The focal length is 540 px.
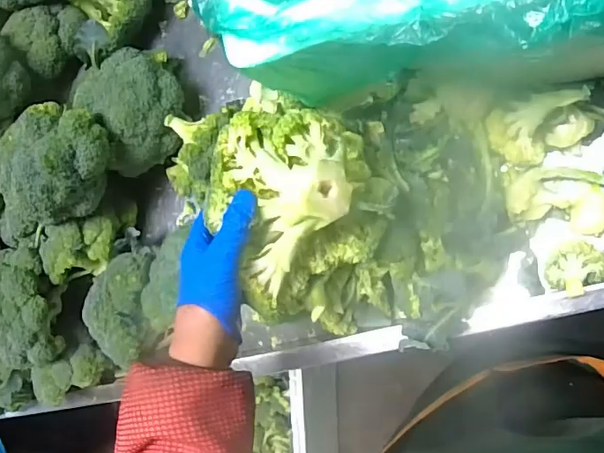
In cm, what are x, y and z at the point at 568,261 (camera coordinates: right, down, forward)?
(23.8, 3.0, 44.4)

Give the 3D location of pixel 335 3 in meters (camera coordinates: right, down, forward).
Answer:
(0.011, -0.123, 0.286)

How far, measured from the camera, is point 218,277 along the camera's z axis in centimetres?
38.7

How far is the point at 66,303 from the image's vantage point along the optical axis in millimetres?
649

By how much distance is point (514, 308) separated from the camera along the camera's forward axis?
0.451 meters

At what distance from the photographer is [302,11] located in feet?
0.972

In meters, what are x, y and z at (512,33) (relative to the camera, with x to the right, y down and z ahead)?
(0.104, -0.106, 0.261)

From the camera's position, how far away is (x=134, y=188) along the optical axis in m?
0.631

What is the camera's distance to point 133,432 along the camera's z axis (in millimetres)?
359

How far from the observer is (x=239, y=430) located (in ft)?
1.216

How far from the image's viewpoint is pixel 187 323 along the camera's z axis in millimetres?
387

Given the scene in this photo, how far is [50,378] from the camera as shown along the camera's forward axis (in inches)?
23.87
